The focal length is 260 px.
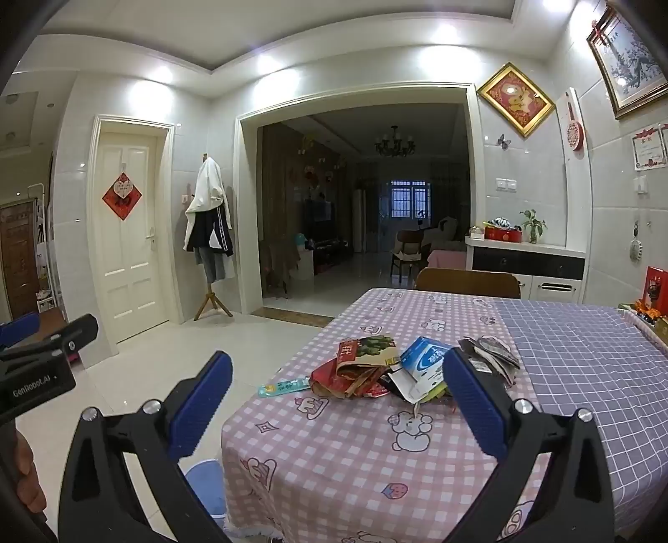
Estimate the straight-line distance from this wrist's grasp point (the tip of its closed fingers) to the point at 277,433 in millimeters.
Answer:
251

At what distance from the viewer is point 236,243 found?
2431 millimetres

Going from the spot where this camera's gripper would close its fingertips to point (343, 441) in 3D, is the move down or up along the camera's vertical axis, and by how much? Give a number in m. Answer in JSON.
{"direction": "down", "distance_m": 0.173}

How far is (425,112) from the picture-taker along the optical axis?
3045mm

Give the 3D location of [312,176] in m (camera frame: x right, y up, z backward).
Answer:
(-0.446, 1.909, -4.450)

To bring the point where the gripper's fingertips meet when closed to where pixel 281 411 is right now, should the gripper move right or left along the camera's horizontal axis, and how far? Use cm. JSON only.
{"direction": "left", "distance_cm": 8.3}

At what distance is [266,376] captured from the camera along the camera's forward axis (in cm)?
154.7

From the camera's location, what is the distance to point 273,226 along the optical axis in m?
3.508

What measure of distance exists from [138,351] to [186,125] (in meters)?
2.275

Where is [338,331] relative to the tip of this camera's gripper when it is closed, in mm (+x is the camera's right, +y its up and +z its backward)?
(3, -88, -492)

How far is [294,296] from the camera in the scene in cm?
323.0

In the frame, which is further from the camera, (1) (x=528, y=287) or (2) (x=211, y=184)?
(2) (x=211, y=184)

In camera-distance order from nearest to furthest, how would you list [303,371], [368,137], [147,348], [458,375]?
1. [458,375]
2. [303,371]
3. [147,348]
4. [368,137]

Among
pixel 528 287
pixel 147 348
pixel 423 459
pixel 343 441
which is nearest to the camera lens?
pixel 423 459

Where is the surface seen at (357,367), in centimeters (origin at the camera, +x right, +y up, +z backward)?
(3.0, -12.5, -35.1)

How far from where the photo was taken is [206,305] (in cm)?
264.3

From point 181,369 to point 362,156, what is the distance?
18.967 ft

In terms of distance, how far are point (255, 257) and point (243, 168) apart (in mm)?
962

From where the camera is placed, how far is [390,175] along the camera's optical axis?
5.584 metres

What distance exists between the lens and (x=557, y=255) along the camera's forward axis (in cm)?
119.8

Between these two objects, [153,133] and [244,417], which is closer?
[244,417]

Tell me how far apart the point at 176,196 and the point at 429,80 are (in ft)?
8.296

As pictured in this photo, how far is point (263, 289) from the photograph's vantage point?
334.0 centimetres

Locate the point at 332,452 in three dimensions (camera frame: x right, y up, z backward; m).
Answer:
(-0.005, -0.214, -0.268)

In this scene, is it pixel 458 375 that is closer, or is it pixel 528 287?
pixel 458 375

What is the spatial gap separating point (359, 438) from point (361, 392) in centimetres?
8.0

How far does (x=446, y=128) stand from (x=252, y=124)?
10.357ft
